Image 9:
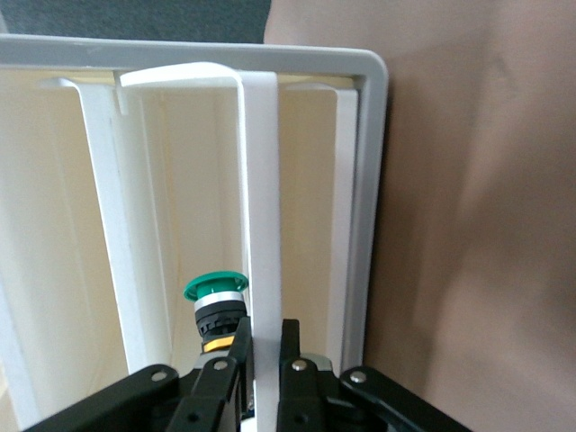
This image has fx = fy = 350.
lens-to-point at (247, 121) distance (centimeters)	11.2
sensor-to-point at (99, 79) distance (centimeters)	16.7
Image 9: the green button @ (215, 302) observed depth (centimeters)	19.8
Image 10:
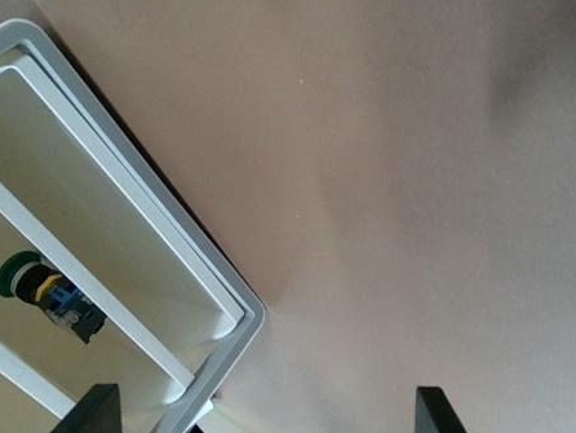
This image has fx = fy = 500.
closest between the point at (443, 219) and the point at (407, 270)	point at (443, 219)
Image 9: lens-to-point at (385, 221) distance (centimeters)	22.0
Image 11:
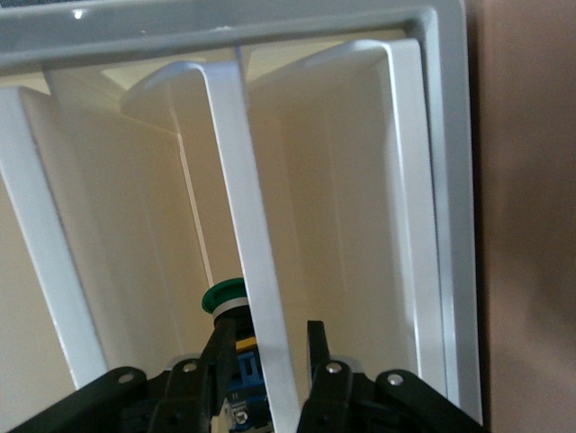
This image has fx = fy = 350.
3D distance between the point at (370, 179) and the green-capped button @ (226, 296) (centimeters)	10.4
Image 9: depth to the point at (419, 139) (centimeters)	18.2
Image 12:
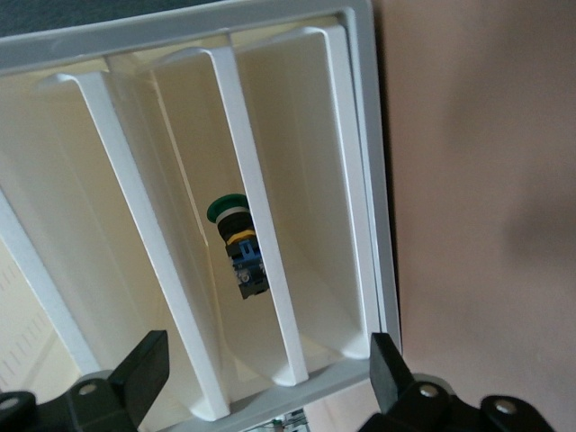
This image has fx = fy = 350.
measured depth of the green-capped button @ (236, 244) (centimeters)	26.0
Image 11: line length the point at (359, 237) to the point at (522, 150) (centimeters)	10.9
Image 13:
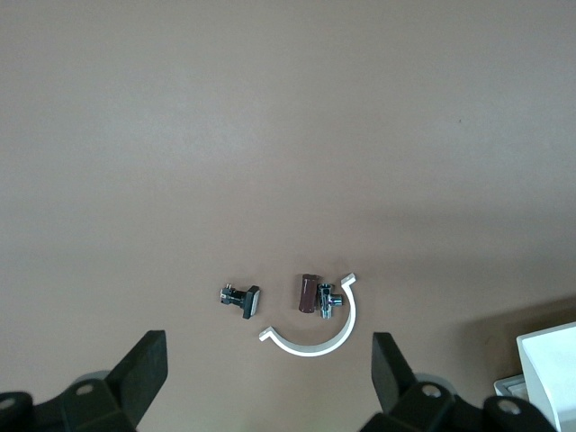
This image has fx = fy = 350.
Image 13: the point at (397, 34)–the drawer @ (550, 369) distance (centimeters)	56.6
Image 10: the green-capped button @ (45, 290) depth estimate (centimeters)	34.9
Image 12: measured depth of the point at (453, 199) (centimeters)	18.0
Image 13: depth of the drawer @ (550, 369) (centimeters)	52.6
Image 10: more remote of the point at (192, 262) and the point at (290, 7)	point at (192, 262)
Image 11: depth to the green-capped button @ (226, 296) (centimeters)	20.2
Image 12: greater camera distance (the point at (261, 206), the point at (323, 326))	point at (323, 326)
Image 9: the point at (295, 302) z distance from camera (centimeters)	33.3
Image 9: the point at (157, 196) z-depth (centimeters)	26.5
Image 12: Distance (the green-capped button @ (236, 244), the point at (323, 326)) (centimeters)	13.5
